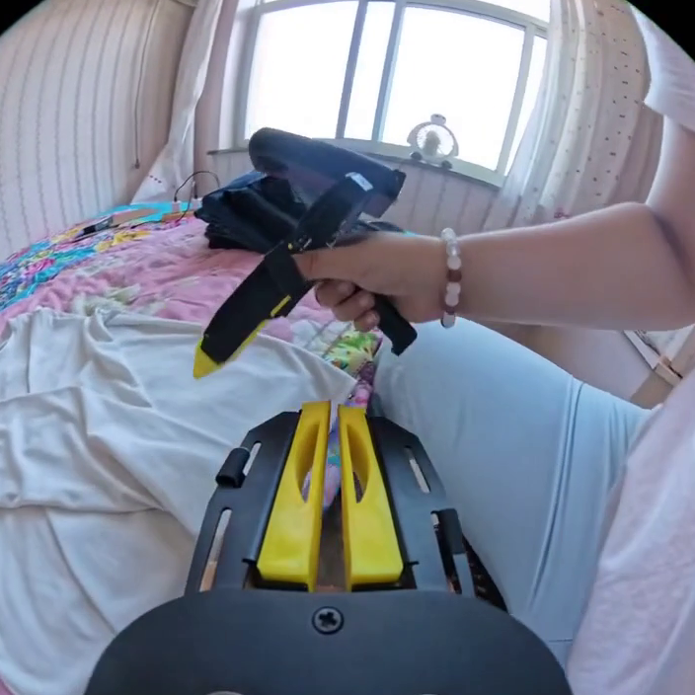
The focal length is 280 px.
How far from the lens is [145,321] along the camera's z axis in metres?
0.48

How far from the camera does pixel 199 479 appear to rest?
0.27m

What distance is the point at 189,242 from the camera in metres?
0.93

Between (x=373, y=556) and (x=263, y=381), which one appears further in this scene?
(x=263, y=381)

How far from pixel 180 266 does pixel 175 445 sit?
0.65 metres

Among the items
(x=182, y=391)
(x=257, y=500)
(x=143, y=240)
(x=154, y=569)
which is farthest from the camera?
(x=143, y=240)

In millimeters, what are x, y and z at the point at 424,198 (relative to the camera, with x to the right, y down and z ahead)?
(554, -1105, 1899)

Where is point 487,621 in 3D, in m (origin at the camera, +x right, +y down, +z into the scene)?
(0.030, 0.054, 0.035)

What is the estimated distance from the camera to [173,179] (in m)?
2.02

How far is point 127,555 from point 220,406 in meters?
0.23

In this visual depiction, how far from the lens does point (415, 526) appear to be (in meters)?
0.06

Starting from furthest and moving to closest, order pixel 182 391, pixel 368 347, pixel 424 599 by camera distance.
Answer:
pixel 368 347, pixel 182 391, pixel 424 599

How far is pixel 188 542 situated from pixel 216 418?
165mm

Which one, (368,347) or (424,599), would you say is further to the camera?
(368,347)

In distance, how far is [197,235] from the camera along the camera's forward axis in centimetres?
101.4

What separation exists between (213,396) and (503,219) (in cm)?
200.1

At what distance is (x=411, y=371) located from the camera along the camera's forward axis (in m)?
0.43

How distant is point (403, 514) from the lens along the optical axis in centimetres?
6.7

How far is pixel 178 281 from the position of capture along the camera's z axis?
2.128ft

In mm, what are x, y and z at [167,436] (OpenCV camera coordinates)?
(-226, 103, 292)

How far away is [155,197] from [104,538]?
2.73 meters

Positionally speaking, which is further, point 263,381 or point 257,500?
point 263,381

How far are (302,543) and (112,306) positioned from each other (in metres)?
0.77
